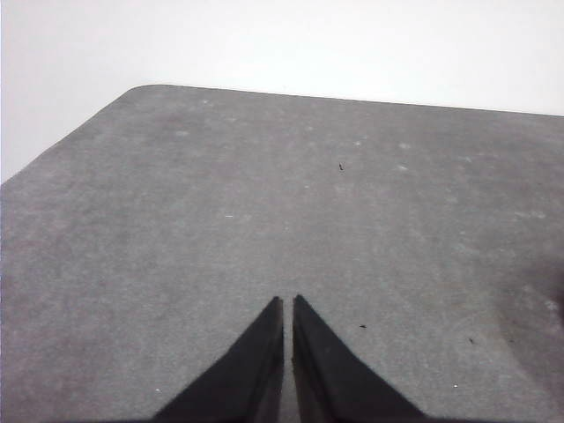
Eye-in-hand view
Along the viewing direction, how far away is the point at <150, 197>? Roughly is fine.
approximately 39 cm
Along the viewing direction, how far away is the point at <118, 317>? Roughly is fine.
approximately 27 cm
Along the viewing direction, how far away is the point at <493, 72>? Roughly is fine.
approximately 68 cm
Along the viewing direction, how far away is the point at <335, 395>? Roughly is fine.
approximately 7 cm
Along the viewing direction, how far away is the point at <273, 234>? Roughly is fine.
approximately 36 cm
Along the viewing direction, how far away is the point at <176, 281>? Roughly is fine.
approximately 30 cm
